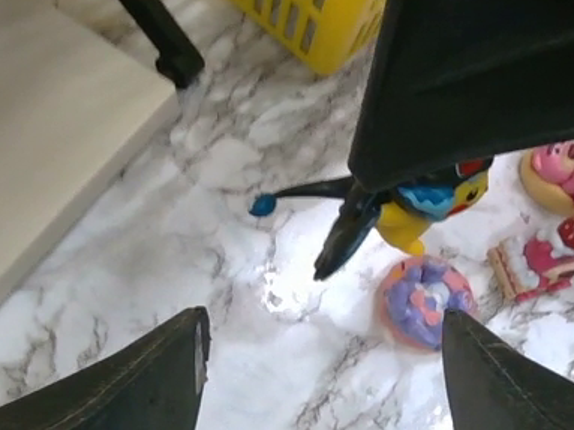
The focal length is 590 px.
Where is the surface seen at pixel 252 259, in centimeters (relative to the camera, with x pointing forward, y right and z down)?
(37.1, -2.1, 2.8)

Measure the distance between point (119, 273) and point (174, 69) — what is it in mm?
135

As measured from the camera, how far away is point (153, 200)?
377 millimetres

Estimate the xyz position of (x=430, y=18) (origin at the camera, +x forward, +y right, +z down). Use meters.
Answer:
(0.129, 0.032, -0.043)

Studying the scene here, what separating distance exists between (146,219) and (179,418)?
0.26m

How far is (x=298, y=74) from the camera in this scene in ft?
1.41

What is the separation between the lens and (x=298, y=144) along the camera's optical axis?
407 millimetres

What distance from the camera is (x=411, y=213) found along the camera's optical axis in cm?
18.2

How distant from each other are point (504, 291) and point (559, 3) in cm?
30.0

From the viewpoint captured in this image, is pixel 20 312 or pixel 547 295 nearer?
pixel 20 312

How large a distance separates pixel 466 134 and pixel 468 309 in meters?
0.23

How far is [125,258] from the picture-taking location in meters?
0.36

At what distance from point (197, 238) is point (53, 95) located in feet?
0.39

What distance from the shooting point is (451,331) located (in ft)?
0.43

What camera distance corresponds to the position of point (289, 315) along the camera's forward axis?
14.16 inches

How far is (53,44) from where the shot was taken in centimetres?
37.9

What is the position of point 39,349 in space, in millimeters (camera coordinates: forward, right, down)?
(335, -136, 75)

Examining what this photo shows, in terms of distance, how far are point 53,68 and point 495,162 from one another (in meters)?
0.30

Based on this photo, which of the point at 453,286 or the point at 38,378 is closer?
the point at 38,378

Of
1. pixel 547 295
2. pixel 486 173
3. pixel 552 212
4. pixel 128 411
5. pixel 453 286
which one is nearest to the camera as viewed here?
pixel 128 411

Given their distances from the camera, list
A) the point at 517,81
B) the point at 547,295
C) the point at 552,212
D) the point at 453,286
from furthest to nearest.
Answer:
the point at 552,212
the point at 547,295
the point at 453,286
the point at 517,81

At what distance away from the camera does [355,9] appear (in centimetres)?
34.3

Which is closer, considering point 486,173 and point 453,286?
point 486,173
